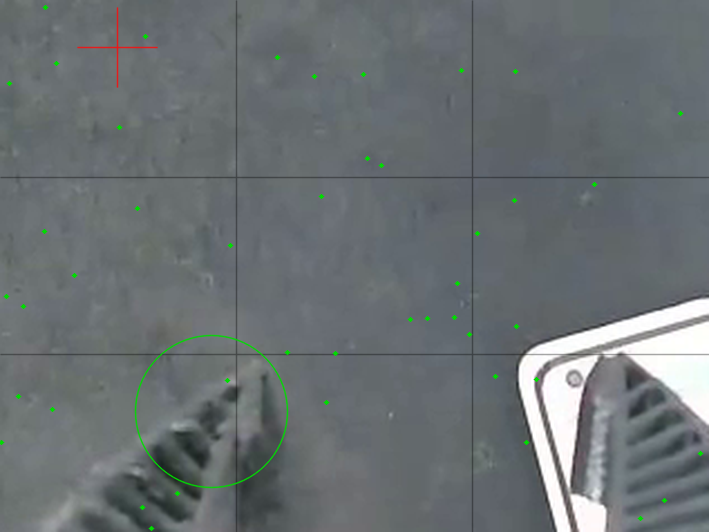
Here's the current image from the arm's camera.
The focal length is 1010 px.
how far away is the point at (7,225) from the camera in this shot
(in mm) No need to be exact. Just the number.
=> 242
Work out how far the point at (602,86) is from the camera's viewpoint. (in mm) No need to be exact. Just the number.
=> 272
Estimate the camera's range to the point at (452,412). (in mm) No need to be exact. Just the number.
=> 258
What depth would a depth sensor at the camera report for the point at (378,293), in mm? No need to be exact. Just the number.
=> 257
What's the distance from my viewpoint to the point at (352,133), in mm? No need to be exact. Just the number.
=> 259
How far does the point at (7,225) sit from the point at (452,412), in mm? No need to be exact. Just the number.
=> 118
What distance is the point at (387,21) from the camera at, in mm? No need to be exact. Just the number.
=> 263
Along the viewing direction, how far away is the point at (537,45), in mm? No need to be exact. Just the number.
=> 270
